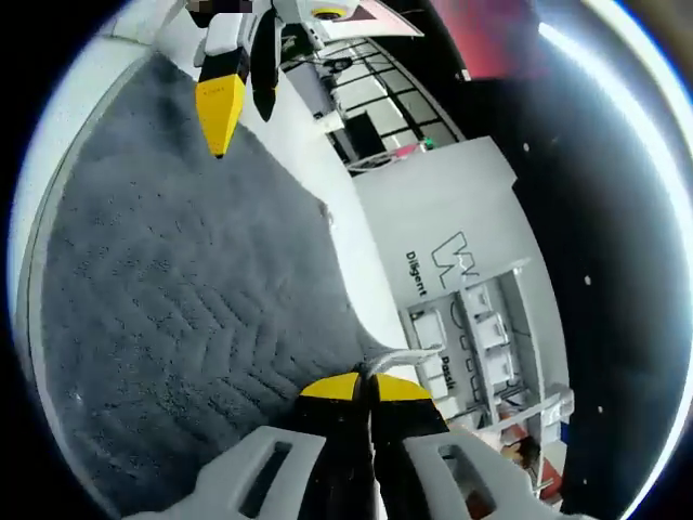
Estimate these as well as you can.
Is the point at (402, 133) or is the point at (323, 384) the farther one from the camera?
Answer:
the point at (402, 133)
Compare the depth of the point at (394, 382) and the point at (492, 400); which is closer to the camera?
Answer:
the point at (394, 382)
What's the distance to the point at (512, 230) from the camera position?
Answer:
151 cm
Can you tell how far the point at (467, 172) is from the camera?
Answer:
158 cm
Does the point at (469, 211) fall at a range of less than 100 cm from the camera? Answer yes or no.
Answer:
no
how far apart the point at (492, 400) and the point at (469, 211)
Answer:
133 cm
